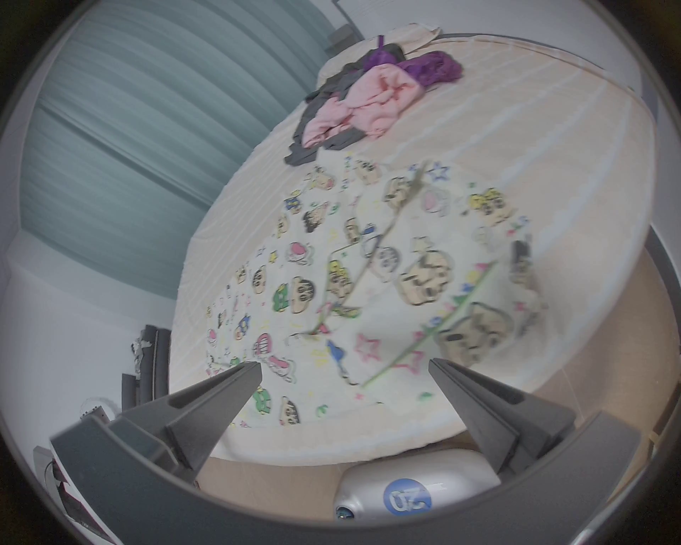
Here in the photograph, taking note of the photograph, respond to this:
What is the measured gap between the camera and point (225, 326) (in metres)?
0.373

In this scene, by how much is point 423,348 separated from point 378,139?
35.1cm

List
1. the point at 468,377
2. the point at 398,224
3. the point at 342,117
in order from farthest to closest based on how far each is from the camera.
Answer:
the point at 342,117 > the point at 398,224 > the point at 468,377

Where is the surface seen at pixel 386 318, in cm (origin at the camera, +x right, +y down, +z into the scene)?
(4.2, 4.1, 15.9)

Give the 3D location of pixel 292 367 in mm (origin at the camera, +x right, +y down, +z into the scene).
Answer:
(-59, 118, 209)

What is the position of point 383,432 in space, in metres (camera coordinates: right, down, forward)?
(0.041, 0.151, 0.136)

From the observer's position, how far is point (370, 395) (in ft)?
0.509

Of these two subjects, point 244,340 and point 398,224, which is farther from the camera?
point 244,340

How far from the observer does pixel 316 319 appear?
0.212 meters

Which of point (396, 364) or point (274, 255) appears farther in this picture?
point (274, 255)

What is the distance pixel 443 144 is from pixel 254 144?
151.6 cm

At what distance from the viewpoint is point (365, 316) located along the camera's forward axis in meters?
0.171

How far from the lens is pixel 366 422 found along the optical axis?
14.8cm

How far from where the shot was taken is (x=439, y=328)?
137 millimetres

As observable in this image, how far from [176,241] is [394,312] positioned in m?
2.107

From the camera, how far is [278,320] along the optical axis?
276 millimetres

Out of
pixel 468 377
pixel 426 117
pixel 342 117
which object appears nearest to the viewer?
pixel 468 377

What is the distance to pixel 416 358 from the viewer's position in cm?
14.3

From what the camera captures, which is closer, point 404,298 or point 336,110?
point 404,298

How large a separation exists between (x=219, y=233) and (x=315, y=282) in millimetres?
663

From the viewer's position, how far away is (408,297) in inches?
6.06

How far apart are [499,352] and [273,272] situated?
1.090ft

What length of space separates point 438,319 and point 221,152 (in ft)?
5.621
